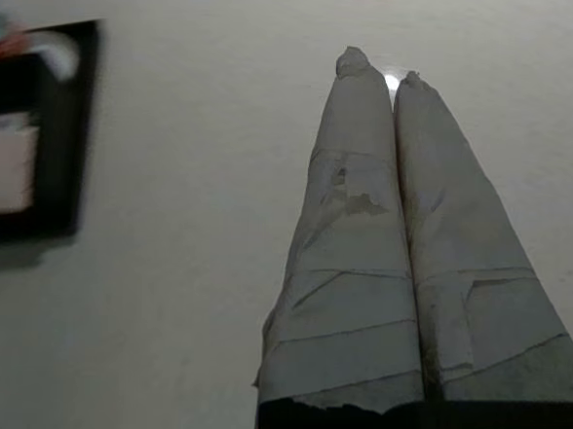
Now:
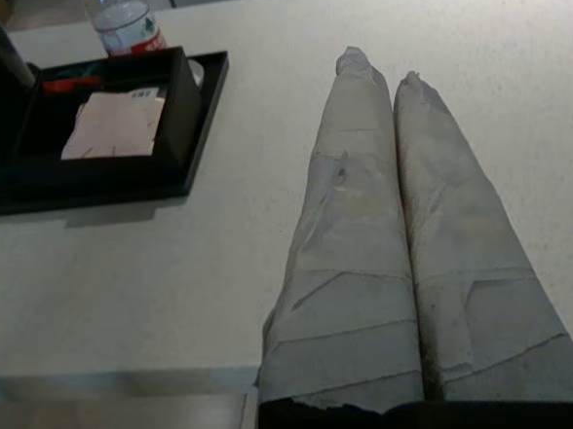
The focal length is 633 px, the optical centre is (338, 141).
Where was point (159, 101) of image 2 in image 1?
[29, 133]
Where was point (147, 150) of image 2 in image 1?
[24, 201]
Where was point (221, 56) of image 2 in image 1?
[94, 26]
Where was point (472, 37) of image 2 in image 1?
[386, 4]
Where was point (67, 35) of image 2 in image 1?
out of view
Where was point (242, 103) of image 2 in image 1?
[127, 95]
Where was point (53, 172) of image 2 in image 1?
out of view
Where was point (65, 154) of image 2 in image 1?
out of view
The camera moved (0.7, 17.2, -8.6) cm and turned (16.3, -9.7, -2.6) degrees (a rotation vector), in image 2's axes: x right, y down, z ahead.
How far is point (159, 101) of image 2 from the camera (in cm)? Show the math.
Same point in image 1: (29, 133)
Lens distortion: small
Corrected for the turn = (29, 133) rotated by (-16.3, 9.7, 2.6) degrees = (142, 301)
Shift in y = 301 - 101 = 200 px
Pixels from centre = 301 - 141 = 160 px
Depth = (focal length * move down - pixels from centre * move ahead) / shift = (633 * 17.2 - 160 * (-8.6)) / 200 = (10887.6 - (-1376)) / 200 = 12263.6 / 200 = 61.3 cm
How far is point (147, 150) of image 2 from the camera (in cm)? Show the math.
Same point in image 1: (24, 201)
Lens distortion: small
Corrected for the turn = (24, 201) rotated by (-16.3, 9.7, 2.6) degrees = (127, 370)
Shift in y = 370 - 150 = 220 px
Pixels from centre = 370 - 141 = 229 px
Depth = (focal length * move down - pixels from centre * move ahead) / shift = (633 * 17.2 - 229 * (-8.6)) / 220 = (10887.6 - (-1969.4)) / 220 = 12857 / 220 = 58.4 cm
